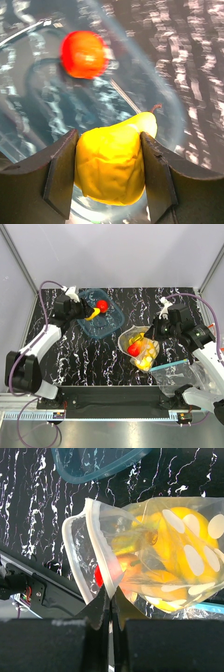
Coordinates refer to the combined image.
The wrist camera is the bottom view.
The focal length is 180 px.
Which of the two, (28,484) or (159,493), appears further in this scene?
(28,484)

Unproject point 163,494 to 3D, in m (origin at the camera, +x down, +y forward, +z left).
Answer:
(-0.134, 0.373, -0.105)

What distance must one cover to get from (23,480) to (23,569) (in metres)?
0.28

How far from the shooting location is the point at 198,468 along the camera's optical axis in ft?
1.11

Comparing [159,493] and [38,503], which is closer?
[159,493]

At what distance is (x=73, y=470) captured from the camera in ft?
1.38

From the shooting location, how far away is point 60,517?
509 millimetres

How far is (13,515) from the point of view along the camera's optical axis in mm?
609

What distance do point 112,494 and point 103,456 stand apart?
94 millimetres

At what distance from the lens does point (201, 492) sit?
340mm

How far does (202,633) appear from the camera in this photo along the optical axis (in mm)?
32

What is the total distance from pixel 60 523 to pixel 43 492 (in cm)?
11.5

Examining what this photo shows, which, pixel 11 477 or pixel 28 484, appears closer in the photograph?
pixel 28 484

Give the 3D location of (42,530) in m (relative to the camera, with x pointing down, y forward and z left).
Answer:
(-0.087, 0.548, 0.209)

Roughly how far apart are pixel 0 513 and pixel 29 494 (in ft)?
0.55

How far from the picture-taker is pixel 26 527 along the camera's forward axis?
1.912 ft

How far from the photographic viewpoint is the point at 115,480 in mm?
422
